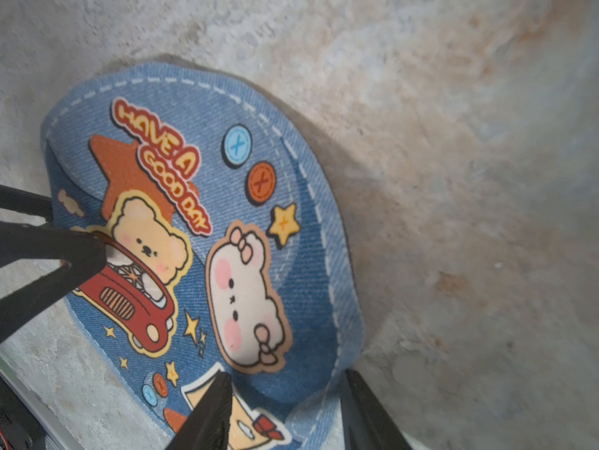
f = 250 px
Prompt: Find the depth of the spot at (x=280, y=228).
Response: roughly 3.5 inches

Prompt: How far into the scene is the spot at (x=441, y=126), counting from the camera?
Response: roughly 2.8 inches

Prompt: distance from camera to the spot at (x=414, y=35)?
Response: roughly 2.8 inches

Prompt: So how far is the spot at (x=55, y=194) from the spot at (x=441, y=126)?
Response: roughly 7.5 inches

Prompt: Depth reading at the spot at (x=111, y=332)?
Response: roughly 5.7 inches

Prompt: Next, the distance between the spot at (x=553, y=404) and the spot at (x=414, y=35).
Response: roughly 4.0 inches

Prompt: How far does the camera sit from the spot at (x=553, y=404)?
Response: roughly 2.8 inches

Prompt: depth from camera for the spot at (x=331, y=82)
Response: roughly 3.2 inches

